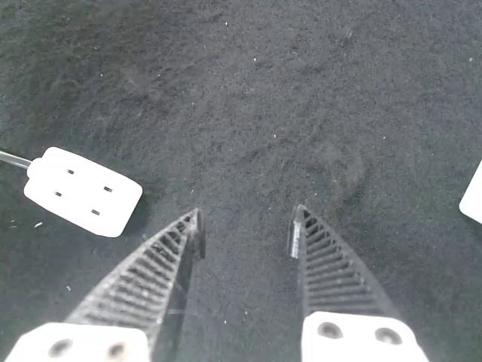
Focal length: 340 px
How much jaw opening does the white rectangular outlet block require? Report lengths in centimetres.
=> 3.0 centimetres
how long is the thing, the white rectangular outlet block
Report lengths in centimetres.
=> 5.5 centimetres
